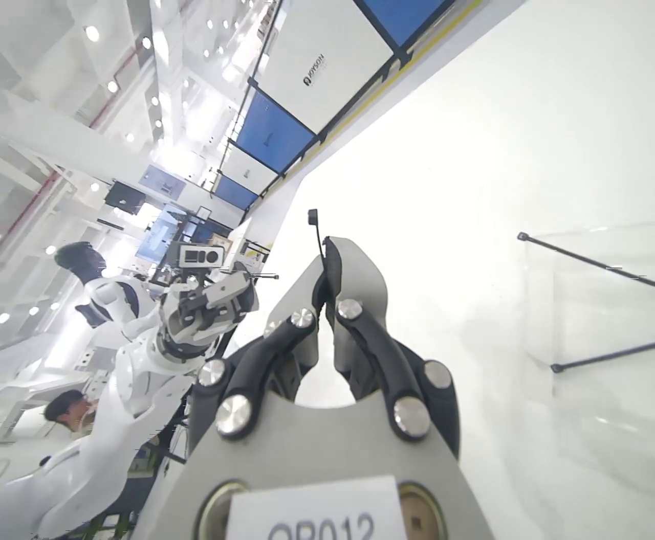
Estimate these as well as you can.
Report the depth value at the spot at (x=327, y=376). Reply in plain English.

12.0 inches.

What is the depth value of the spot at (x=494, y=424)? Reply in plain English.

Depth: 5.9 inches.

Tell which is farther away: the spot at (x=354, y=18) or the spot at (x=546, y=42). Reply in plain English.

The spot at (x=354, y=18), it's more distant.

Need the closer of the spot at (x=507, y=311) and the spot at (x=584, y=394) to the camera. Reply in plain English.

Closer: the spot at (x=584, y=394)

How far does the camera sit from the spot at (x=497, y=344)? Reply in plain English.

Somewhere near 6.7 inches.

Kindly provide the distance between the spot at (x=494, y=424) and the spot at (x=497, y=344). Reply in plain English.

Looks like 2.0 inches.

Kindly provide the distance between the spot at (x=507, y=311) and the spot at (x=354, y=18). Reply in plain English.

98.2 inches or so.

